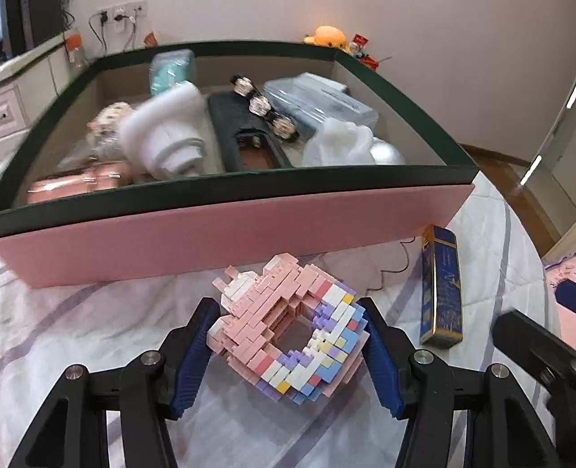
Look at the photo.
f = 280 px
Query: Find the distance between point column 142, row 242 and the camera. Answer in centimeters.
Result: 11.0 cm
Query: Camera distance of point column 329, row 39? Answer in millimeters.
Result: 964 mm
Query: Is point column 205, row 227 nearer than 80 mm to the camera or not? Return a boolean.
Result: false
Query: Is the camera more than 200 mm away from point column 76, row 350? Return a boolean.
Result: false
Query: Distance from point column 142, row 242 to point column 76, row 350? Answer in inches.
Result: 2.7 in
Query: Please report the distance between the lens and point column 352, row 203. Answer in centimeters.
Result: 12.9 cm
